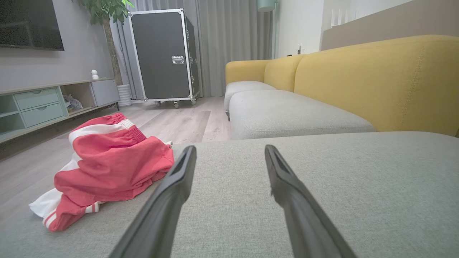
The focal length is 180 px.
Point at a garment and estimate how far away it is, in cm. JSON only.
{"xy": [122, 159], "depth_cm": 24.8}
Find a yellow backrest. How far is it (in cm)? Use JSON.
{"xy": [388, 80], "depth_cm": 69.2}
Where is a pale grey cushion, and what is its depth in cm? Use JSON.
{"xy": [271, 113], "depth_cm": 80.2}
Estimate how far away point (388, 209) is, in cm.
22.9
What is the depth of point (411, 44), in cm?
62.0
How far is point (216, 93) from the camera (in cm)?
377.4
